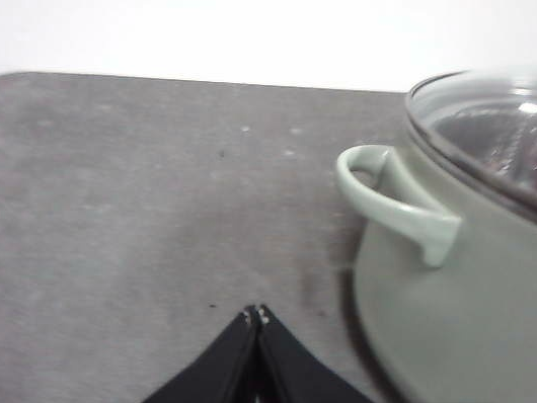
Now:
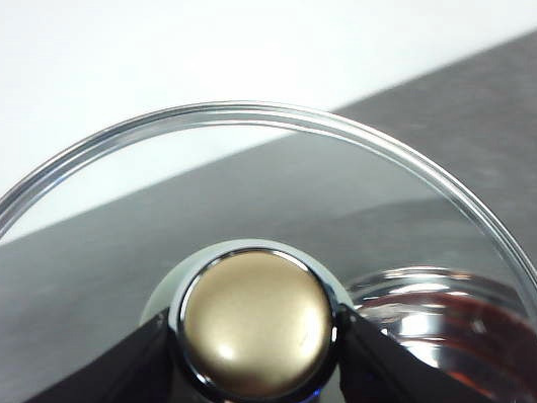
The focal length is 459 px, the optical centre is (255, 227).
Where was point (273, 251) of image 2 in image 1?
moved
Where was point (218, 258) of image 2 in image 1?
moved
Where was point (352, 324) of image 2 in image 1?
on the gripper
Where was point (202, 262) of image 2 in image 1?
moved
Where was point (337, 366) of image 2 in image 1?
on the gripper
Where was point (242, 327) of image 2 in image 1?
out of view
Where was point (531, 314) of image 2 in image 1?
moved
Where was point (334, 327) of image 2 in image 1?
on the gripper
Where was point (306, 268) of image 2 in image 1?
moved
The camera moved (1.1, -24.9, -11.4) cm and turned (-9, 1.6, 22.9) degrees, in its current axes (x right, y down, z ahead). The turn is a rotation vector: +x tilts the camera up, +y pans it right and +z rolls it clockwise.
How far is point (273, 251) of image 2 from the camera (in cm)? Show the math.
Match in image 1: it moved, so can't triangulate
Depth ≈ 12.1 cm
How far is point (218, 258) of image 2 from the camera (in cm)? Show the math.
Match in image 1: it moved, so can't triangulate
Depth ≈ 11.9 cm
